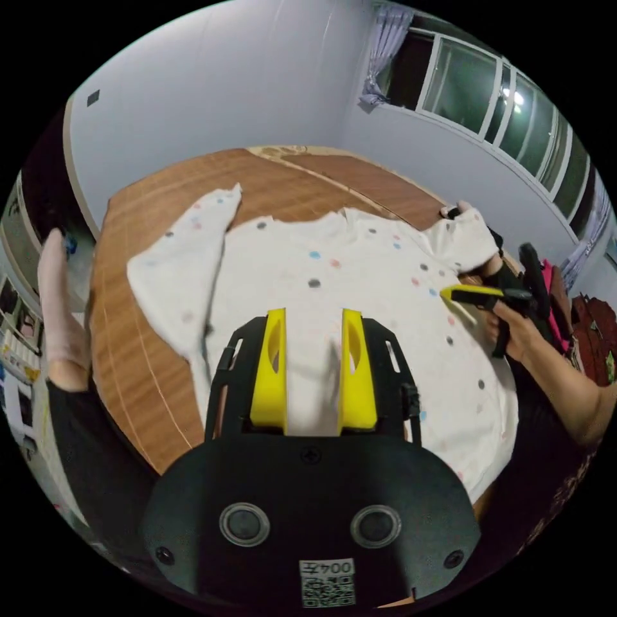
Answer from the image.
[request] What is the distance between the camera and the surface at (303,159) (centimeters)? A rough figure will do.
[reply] 79
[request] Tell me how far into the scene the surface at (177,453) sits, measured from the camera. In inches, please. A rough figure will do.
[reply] 6
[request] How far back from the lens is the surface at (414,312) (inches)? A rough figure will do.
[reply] 13
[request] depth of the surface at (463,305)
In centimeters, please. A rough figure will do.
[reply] 36
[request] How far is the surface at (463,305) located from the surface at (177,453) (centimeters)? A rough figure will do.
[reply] 62
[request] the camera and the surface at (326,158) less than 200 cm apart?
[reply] yes
